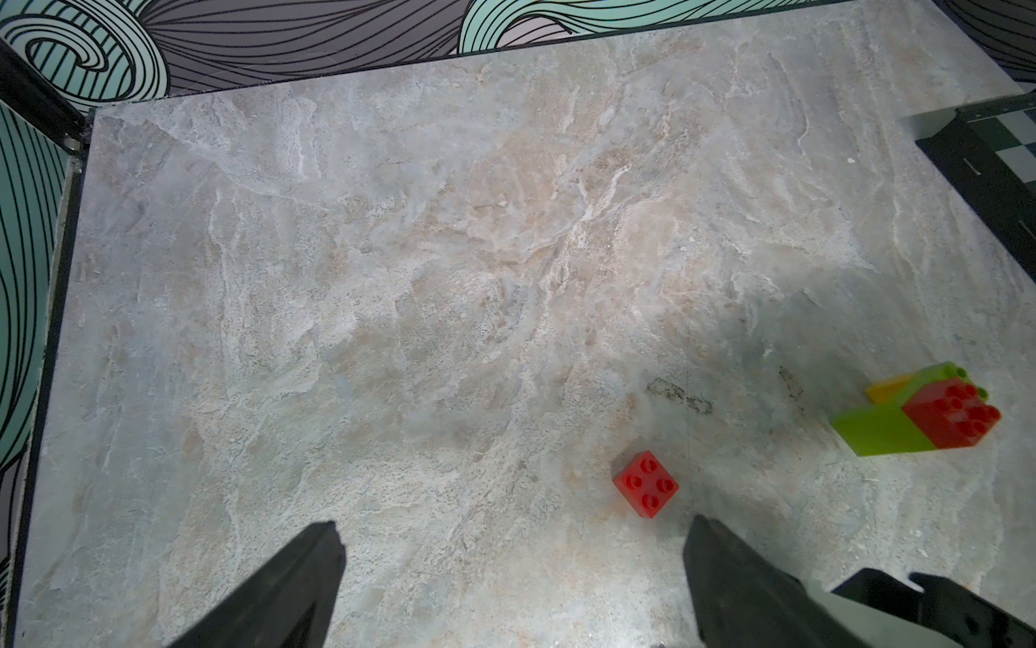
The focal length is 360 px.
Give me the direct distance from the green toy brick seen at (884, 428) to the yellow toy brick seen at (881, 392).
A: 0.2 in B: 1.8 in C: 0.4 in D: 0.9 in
B
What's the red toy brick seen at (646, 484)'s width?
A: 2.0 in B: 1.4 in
B
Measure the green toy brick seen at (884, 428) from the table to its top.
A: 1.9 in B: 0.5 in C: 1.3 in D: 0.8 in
A
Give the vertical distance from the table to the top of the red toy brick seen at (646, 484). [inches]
0.9 in
